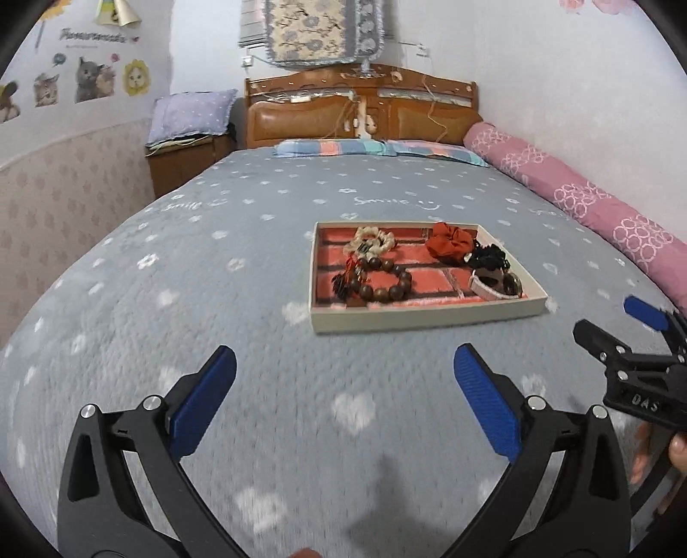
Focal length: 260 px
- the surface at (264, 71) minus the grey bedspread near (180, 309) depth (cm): 119.6
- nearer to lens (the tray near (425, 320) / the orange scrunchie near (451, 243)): tray
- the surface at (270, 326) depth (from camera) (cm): 30.1
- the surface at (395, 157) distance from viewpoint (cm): 136.0
